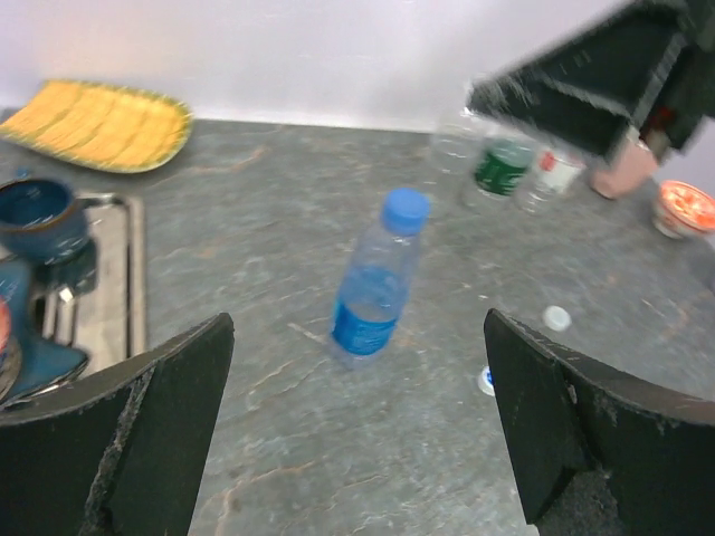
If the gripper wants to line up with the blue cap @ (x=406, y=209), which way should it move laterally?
right
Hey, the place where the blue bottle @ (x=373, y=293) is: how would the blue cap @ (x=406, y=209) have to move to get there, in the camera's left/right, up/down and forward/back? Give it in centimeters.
2.2 cm left, 6.2 cm down and 4.9 cm forward
